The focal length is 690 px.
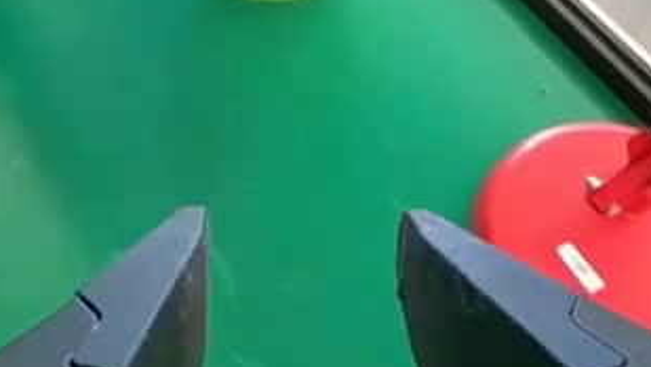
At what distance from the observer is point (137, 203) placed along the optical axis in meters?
0.407

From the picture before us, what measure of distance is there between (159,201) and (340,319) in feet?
0.419

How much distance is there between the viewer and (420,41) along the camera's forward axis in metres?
0.468

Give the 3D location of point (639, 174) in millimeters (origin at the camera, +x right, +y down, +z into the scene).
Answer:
(148, -5, 340)

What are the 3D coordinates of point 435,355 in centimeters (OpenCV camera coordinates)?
(1.4, 2.3, 9.5)

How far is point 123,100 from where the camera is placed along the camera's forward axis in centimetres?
43.8

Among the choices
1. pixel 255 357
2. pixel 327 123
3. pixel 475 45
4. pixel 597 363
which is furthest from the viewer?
pixel 475 45

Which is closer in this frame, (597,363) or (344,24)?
(597,363)

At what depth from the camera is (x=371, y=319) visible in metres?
0.385

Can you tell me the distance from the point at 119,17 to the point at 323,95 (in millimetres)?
158

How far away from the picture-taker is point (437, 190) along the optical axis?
1.379 feet

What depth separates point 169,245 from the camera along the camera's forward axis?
0.088 m

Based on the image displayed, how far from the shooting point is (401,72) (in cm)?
45.6

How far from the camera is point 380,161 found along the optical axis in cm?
42.7

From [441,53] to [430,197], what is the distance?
0.107 m

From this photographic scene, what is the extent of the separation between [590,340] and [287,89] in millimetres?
388

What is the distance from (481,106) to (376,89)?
6.8 centimetres

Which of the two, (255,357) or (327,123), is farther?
(327,123)

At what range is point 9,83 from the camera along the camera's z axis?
0.440m

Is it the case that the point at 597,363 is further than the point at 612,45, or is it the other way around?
the point at 612,45

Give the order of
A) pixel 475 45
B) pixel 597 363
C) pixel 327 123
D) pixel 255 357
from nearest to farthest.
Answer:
1. pixel 597 363
2. pixel 255 357
3. pixel 327 123
4. pixel 475 45

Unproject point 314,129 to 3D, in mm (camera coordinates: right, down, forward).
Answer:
(-8, -35, 435)

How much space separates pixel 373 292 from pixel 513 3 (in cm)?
23.3
